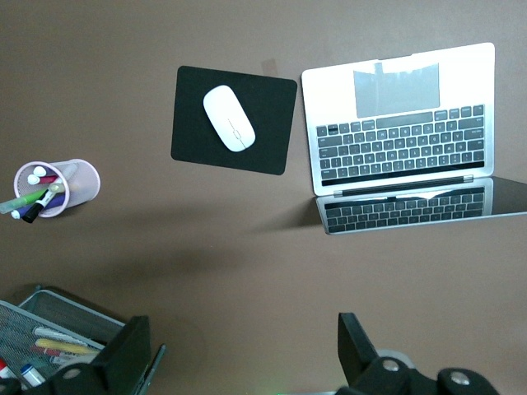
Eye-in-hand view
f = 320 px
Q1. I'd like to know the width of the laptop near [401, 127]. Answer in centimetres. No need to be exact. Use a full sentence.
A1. The width of the laptop near [401, 127] is 30 centimetres.

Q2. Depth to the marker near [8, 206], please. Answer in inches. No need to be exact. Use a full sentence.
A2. Relative to the camera, the marker near [8, 206] sits at a depth of 18 inches.

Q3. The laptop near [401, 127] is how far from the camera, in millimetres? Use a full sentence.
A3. Looking through the camera, the laptop near [401, 127] is about 527 millimetres away.

